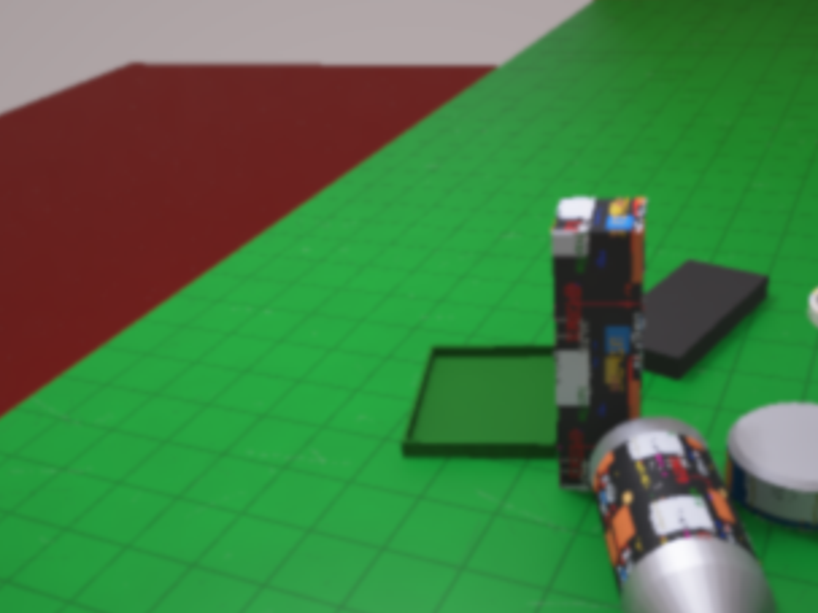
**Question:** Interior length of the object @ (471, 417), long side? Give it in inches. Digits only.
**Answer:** 4.8

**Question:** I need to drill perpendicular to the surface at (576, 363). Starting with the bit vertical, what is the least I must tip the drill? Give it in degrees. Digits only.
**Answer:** 90

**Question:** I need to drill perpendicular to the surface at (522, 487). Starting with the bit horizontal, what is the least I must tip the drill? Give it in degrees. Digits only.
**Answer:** 90

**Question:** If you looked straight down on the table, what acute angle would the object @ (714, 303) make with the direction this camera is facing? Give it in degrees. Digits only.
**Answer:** 44

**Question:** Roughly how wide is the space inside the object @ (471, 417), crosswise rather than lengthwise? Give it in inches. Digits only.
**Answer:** 3.7

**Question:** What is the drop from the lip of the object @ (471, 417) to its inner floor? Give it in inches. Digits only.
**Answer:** 0.4

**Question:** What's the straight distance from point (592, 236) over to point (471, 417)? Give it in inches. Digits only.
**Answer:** 7.8

